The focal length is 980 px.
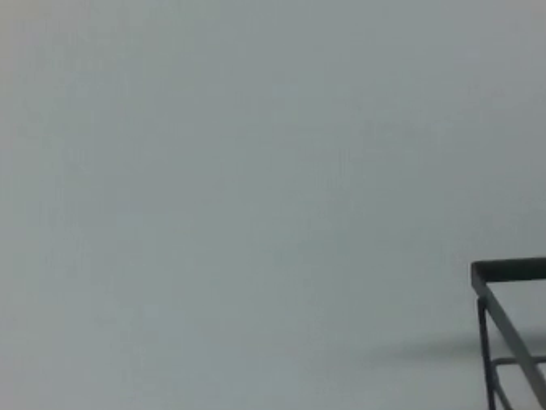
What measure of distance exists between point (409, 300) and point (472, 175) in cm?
8.5

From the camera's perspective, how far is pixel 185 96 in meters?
0.539

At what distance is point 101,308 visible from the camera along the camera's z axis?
581mm

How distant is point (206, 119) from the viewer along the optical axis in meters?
0.544

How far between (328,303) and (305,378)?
5.2 centimetres

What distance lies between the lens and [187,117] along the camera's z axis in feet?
1.782

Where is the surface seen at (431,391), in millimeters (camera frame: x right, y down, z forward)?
(98, 116, 609)

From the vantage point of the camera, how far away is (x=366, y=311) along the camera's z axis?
59.1 centimetres

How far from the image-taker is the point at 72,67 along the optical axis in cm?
53.0

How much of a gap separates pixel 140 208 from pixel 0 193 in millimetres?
79

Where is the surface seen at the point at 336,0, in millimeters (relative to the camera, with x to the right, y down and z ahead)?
(33, -108, 526)

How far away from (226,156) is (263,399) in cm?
16.0

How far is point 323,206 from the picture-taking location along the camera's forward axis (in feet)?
1.857

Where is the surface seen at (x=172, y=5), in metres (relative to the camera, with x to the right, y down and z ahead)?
(-0.053, -0.105, 0.522)

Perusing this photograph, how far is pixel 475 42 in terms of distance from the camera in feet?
1.766

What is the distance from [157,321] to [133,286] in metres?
0.027

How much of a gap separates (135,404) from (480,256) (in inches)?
8.97

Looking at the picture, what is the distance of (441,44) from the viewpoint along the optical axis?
53.7cm
